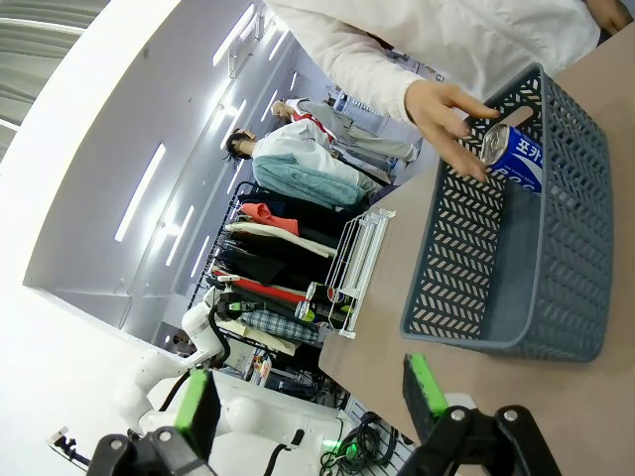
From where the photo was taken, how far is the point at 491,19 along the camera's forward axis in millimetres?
471

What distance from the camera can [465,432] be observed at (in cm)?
9.8

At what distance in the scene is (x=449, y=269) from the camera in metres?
0.48

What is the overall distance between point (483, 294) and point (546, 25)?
0.48m

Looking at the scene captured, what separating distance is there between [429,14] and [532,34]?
189 mm

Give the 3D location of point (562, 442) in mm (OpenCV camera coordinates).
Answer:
(271, 210, 284)

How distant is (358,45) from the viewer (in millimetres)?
576

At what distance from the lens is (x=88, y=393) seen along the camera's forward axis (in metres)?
1.13

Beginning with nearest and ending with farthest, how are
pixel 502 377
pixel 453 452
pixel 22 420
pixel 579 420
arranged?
pixel 453 452
pixel 579 420
pixel 502 377
pixel 22 420

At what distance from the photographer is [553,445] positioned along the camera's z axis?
0.30 meters

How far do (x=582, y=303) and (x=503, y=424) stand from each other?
27.9 centimetres

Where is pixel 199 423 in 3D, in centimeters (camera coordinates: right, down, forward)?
(-4.3, 6.7, 12.4)

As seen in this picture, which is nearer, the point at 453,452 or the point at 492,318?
the point at 453,452

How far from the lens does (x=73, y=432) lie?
105.9cm

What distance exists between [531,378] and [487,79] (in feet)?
1.72

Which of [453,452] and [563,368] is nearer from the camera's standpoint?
[453,452]

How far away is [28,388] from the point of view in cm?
108.0

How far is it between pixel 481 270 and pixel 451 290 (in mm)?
68

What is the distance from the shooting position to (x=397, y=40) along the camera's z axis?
0.58m

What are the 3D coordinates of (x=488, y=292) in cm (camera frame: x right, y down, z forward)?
(27.0, 6.5, 50.7)

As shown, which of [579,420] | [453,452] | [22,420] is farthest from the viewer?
[22,420]

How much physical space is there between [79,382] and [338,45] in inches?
55.52
